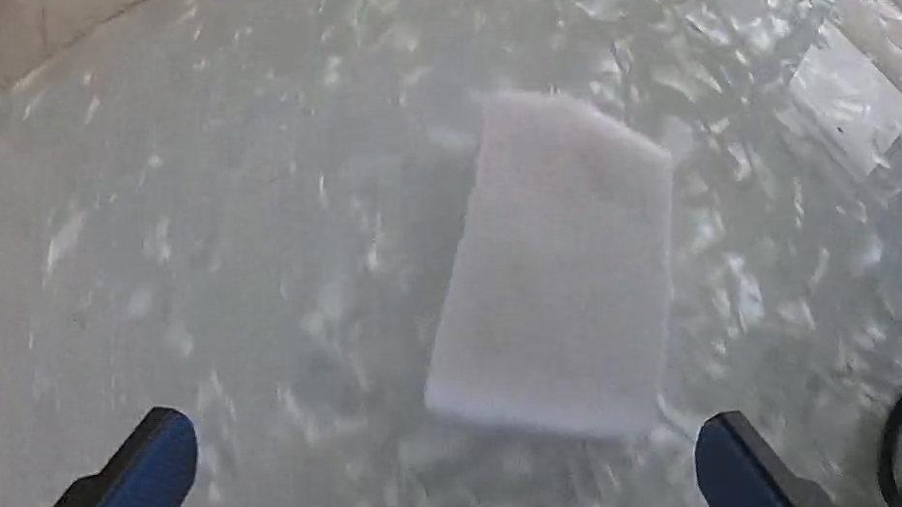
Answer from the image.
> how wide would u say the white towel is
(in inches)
2.9
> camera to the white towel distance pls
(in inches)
7.2
